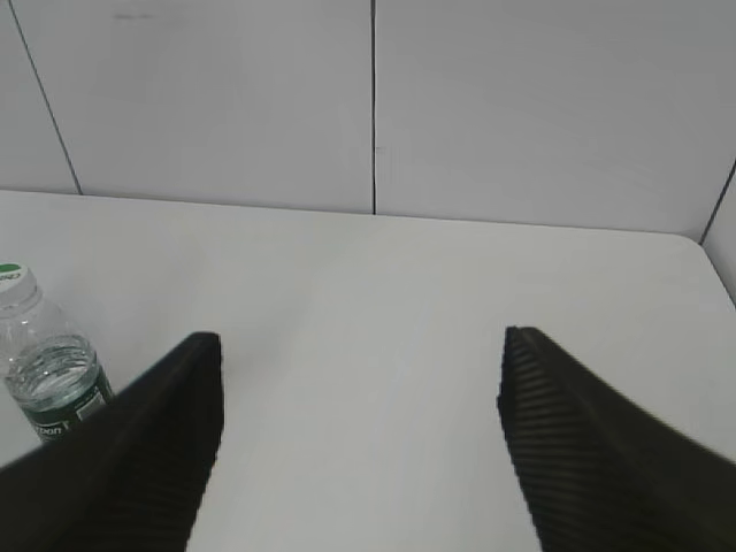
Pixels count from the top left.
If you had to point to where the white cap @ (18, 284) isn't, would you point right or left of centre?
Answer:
Right.
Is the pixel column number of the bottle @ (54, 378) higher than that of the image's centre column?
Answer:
No.
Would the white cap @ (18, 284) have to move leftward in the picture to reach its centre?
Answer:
No.
